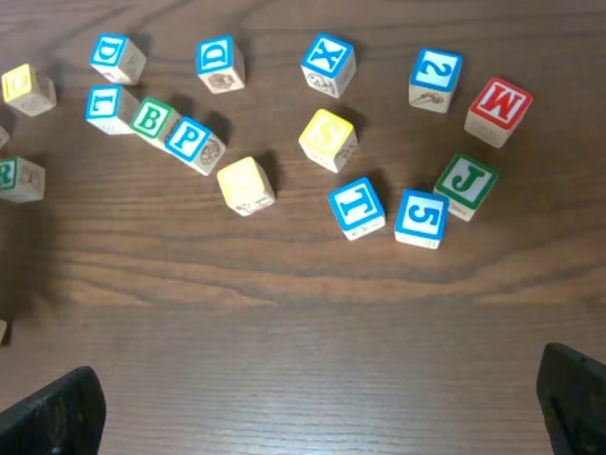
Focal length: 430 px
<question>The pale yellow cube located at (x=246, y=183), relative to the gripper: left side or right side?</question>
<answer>I'm going with left.</answer>
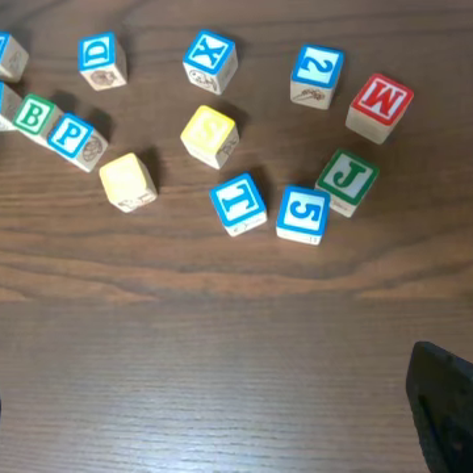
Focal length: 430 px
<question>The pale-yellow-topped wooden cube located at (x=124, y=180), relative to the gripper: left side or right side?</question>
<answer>I'm going with left.</answer>
